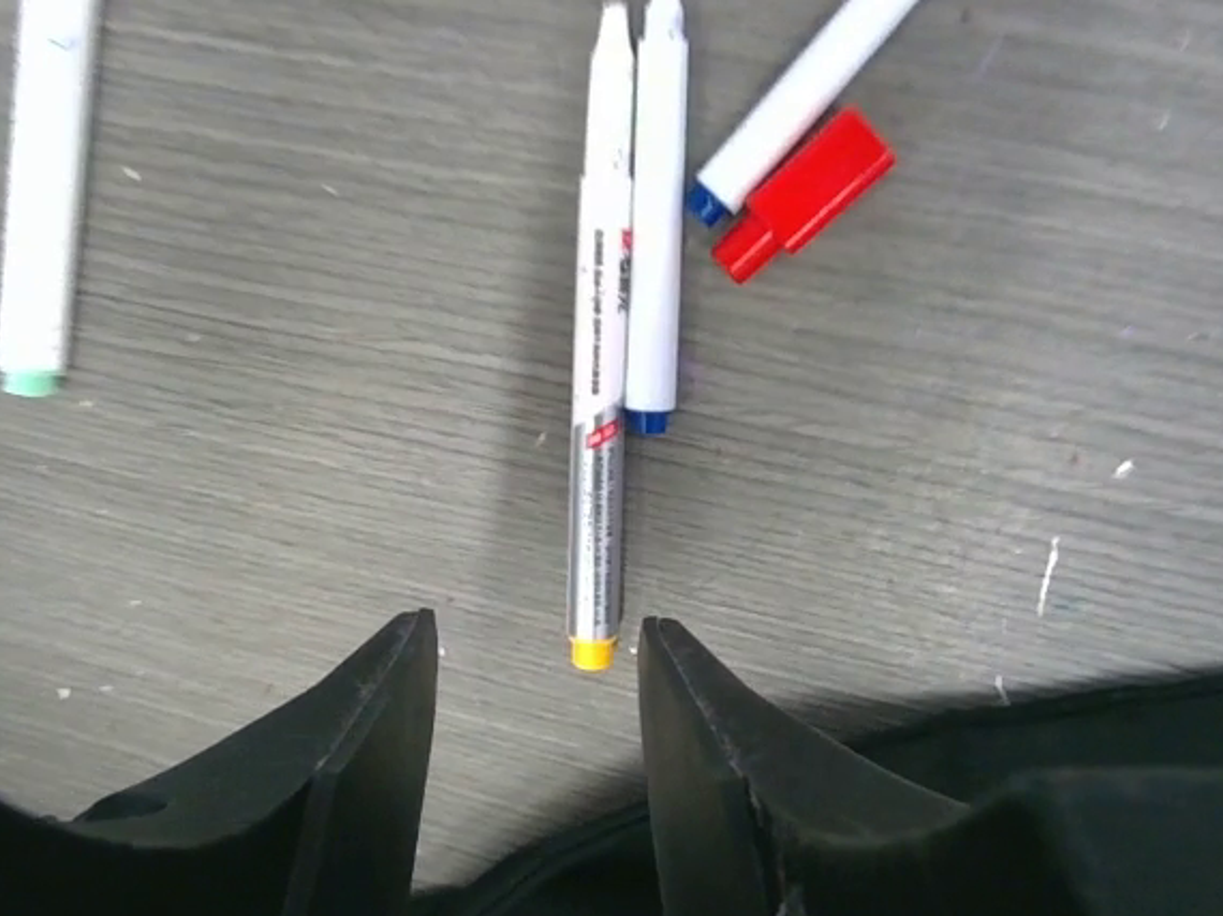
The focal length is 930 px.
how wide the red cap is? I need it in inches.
0.5 in
